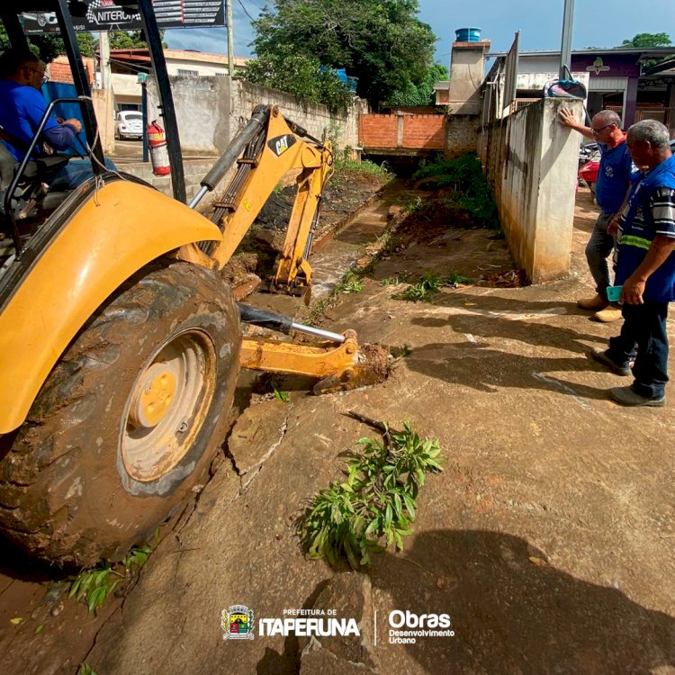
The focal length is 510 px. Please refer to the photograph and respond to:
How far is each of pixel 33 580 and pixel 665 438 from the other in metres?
3.42

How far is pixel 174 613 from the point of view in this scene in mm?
2244

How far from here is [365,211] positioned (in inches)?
524

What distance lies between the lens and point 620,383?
11.8 feet

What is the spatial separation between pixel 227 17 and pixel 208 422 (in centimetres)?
1892

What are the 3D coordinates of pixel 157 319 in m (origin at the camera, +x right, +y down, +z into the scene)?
(-0.75, -0.08, 2.15)

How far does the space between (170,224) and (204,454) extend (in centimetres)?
115

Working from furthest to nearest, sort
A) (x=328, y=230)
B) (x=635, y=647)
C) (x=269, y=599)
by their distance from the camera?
(x=328, y=230) > (x=269, y=599) > (x=635, y=647)

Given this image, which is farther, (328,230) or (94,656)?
(328,230)

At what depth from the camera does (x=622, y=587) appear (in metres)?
2.10

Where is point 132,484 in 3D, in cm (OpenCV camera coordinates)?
(-87, 62, 218)

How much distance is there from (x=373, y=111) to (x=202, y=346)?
24.7 m

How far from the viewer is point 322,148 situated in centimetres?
580

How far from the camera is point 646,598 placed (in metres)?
2.04

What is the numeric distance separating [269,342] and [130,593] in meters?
1.55

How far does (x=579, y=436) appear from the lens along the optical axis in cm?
299

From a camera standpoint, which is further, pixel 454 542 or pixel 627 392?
pixel 627 392

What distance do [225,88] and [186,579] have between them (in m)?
9.63

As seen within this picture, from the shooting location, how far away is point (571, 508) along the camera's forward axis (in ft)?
8.13

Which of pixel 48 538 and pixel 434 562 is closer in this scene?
pixel 48 538

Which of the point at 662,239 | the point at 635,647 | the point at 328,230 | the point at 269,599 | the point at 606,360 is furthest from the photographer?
the point at 328,230

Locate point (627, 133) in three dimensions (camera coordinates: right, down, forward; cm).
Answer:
(184, -129, 326)

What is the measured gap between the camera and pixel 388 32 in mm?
23219
